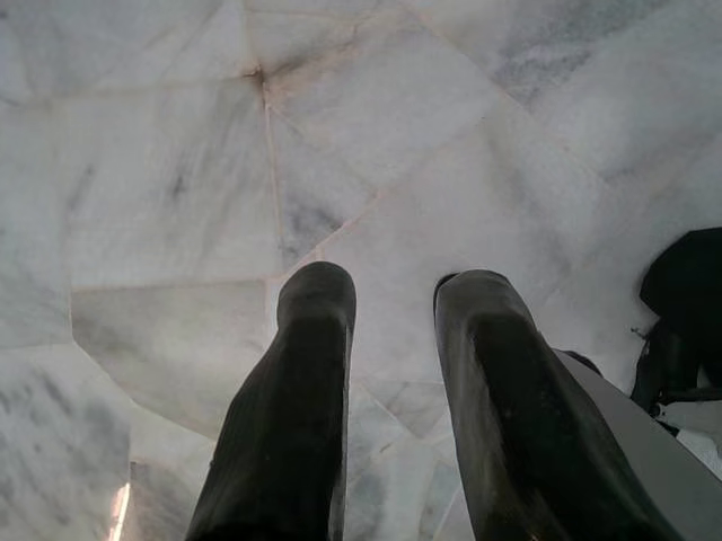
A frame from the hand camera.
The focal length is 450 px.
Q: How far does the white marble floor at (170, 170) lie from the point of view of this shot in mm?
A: 684
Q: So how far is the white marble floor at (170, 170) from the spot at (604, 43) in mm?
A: 634
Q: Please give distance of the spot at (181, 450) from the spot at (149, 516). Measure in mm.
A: 127
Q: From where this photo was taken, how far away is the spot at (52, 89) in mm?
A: 710
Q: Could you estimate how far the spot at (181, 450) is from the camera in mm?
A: 703
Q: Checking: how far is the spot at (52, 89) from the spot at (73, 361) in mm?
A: 432
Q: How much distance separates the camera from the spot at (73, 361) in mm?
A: 721
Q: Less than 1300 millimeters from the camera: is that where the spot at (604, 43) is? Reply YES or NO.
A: YES
